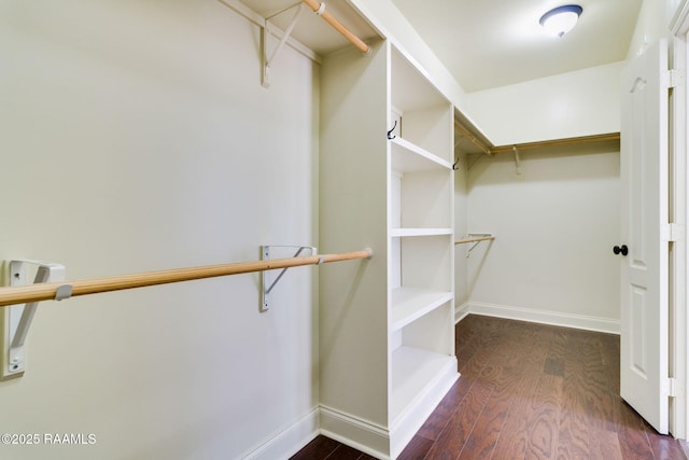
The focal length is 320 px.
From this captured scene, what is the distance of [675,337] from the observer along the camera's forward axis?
1.62 m

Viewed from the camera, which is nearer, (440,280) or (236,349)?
(236,349)

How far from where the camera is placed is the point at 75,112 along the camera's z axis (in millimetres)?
870

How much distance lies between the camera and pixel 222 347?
48.4 inches

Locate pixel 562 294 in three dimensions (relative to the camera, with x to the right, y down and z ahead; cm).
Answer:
(237, 70, 348)

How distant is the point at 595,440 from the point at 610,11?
285 cm

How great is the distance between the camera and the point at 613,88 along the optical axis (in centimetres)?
314

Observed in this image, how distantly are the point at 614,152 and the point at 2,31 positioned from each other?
4.37 metres

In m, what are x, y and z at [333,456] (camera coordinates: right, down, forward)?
(-0.05, 1.05, 1.48)

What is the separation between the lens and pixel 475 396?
2.03m

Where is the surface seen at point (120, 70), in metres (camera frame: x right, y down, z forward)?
(-0.67, -0.48, 0.96)

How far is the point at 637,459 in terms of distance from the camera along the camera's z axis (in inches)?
58.6

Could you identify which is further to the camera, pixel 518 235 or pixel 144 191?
pixel 518 235

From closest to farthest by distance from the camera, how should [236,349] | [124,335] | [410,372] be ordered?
1. [124,335]
2. [236,349]
3. [410,372]

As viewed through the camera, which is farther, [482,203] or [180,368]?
[482,203]

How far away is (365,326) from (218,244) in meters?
0.78

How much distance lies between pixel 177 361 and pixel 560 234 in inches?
150

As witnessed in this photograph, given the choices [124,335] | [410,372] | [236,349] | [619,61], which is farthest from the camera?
[619,61]

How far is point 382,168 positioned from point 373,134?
0.58ft

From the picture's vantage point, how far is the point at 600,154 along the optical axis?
3324mm

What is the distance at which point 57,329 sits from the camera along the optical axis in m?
0.84

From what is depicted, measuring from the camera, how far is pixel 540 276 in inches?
142

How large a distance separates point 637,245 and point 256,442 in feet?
7.48
